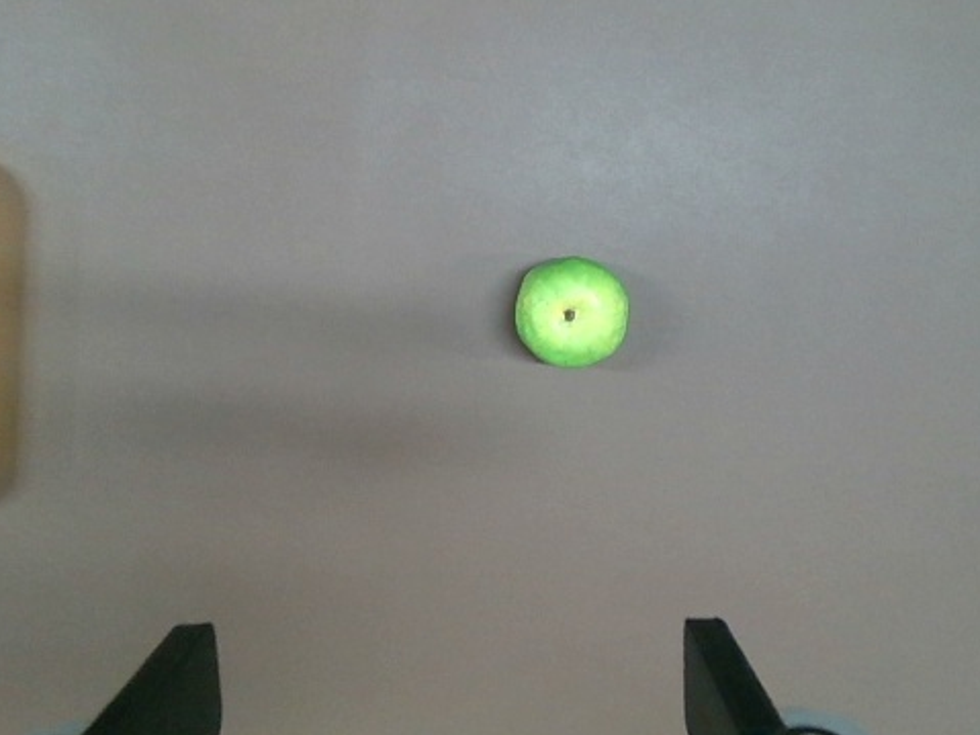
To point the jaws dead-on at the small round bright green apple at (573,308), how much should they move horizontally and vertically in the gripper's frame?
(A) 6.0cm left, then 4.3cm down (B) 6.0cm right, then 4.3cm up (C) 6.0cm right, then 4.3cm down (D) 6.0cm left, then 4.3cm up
B
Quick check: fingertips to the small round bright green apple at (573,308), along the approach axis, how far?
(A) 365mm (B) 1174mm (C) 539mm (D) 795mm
A
